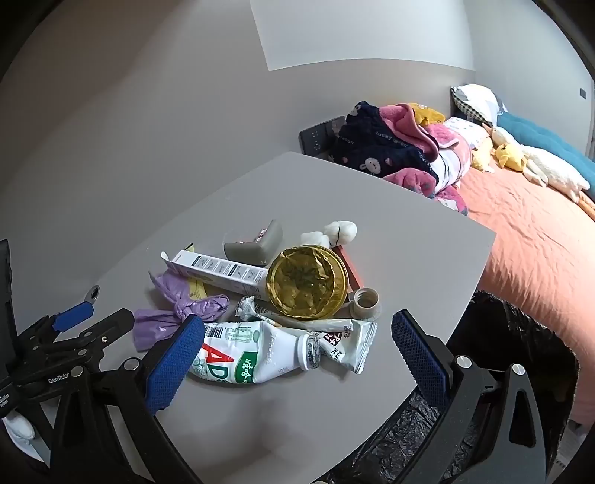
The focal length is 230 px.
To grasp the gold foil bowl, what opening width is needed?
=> Around 8 centimeters.
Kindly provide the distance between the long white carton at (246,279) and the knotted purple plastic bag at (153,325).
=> Around 13 centimeters.
